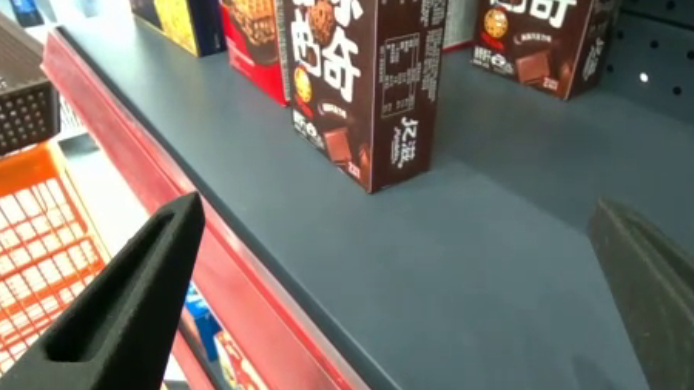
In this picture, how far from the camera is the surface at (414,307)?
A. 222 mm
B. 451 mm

A

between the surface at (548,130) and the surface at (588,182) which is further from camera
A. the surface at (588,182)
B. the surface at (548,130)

B

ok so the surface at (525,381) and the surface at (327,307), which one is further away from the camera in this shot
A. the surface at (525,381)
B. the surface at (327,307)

B

